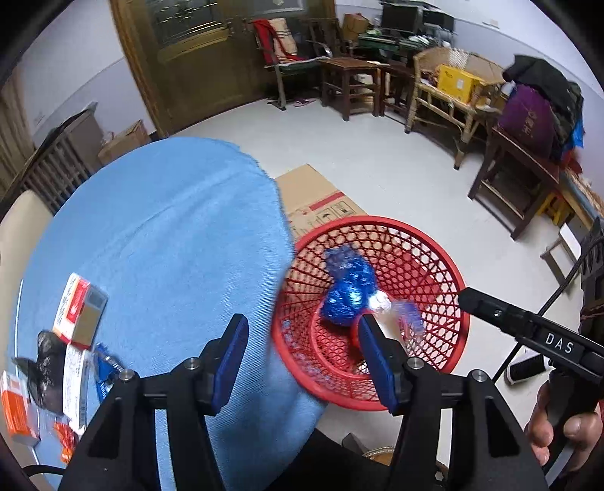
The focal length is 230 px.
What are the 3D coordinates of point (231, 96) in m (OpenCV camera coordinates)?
(-0.767, -1.780, 2.012)

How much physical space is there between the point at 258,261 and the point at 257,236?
3.3cm

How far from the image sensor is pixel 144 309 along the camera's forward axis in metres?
0.210

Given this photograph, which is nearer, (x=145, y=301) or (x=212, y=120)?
(x=145, y=301)

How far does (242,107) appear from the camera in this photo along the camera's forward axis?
2.083m

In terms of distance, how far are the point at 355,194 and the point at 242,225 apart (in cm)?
99.6

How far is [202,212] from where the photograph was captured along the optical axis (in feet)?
0.902

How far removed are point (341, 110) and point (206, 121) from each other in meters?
1.424

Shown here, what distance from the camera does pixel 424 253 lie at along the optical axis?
284 millimetres

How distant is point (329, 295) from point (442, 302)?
15.9 cm

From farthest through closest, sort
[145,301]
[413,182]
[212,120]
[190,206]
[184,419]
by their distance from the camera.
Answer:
1. [212,120]
2. [413,182]
3. [190,206]
4. [145,301]
5. [184,419]

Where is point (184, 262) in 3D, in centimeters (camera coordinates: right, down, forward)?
(-13.1, 0.4, 23.6)

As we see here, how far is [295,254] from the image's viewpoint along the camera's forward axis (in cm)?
28.2

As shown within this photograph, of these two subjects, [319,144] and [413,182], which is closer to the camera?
[413,182]

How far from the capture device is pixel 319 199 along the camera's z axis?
0.523 m

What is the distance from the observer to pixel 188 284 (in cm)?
22.0

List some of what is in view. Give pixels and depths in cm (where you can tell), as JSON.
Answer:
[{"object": "red mesh basket", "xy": [447, 264]}, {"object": "black bag", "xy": [45, 363]}, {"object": "blue plastic bag", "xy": [349, 291], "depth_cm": 31.6}, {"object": "white wad", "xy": [379, 302], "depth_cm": 32.2}, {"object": "cardboard box", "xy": [321, 200], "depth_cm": 52.1}, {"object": "red-white box", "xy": [77, 310]}]

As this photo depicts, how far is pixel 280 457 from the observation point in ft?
0.489
